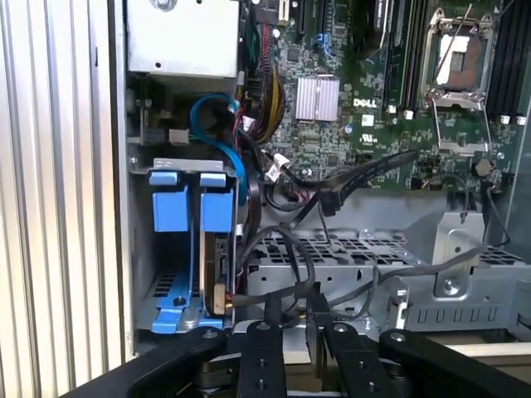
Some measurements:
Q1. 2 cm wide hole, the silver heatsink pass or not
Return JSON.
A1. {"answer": false}

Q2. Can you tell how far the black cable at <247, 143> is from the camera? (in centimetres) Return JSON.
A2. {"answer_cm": 27.3}

